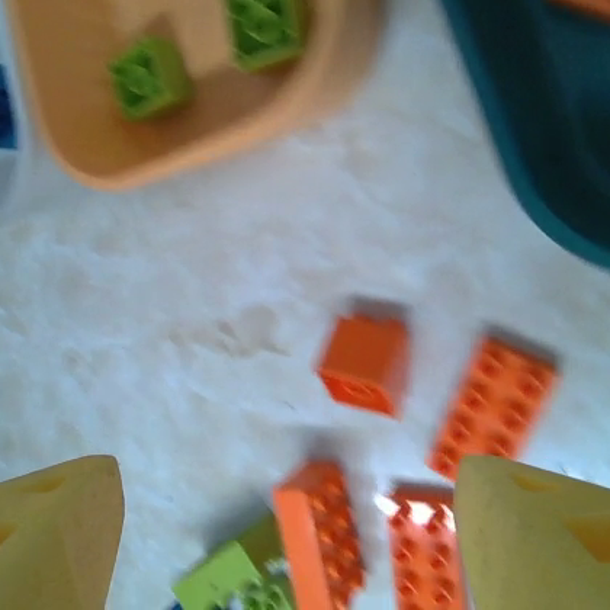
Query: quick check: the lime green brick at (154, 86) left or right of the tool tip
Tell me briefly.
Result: Horizontally, the lime green brick at (154, 86) is offset from the gripper to the left.
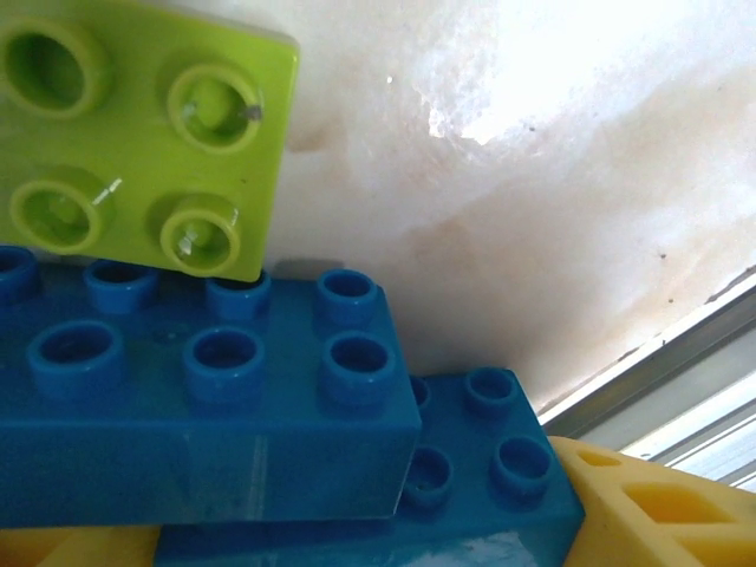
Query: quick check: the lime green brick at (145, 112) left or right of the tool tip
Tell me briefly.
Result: Horizontally, the lime green brick at (145, 112) is offset from the gripper to the left.
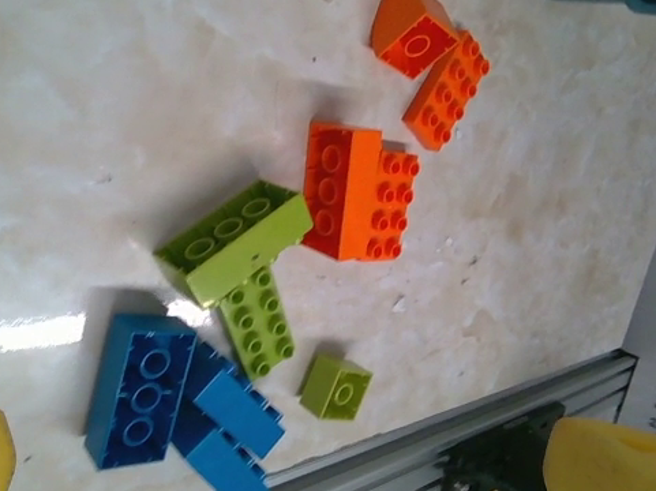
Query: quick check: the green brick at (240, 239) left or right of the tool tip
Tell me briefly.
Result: Horizontally, the green brick at (240, 239) is offset from the gripper to the left.
